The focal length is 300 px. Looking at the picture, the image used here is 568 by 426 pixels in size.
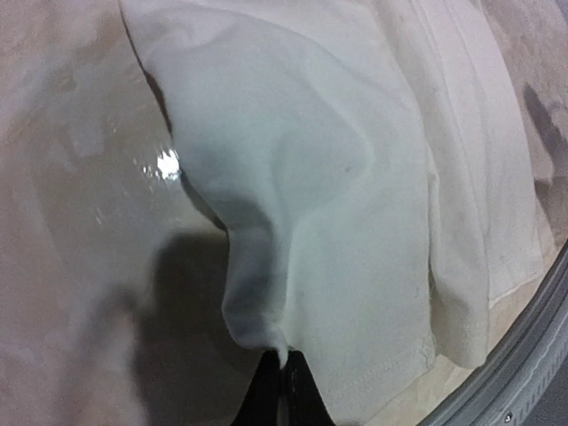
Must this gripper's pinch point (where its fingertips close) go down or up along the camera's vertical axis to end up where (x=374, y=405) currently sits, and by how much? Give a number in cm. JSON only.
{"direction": "down", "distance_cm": 4.2}

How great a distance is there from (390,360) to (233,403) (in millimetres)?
88

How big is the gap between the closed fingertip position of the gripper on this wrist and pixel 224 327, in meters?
0.03

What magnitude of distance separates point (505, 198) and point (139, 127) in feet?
0.69

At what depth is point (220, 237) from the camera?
106mm

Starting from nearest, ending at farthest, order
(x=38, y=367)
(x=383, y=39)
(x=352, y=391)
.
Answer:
(x=38, y=367), (x=352, y=391), (x=383, y=39)

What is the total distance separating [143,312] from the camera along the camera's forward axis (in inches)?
3.75

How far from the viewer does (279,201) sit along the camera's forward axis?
0.11 meters

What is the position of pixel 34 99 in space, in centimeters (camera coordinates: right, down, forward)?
(-9.7, -4.2, 8.5)

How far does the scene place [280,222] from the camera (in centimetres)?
11.2

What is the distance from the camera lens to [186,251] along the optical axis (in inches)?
4.01

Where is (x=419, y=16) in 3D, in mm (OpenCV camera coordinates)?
(85, -119, 147)

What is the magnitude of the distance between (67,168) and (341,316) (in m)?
0.12

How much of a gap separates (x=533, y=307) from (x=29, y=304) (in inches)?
12.22

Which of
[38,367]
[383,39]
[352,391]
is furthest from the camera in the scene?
[383,39]

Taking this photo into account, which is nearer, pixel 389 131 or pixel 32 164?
pixel 32 164

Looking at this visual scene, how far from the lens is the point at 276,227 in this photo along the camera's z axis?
0.362 feet

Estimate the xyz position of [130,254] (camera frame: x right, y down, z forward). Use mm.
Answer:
(-53, 16, 96)

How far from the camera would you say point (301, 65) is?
0.12 m

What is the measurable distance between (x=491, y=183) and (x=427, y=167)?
6.1 cm

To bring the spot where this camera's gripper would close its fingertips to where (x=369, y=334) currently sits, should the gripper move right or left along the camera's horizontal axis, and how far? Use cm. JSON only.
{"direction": "right", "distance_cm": 3.8}

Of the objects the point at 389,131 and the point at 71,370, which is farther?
the point at 389,131

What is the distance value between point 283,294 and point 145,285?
0.05 metres

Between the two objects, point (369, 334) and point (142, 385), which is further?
point (369, 334)

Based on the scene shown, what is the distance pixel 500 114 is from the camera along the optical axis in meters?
0.17

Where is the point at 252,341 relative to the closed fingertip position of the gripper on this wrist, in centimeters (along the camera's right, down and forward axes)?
(-1.1, -0.6, 0.7)

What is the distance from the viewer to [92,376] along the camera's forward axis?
0.09m
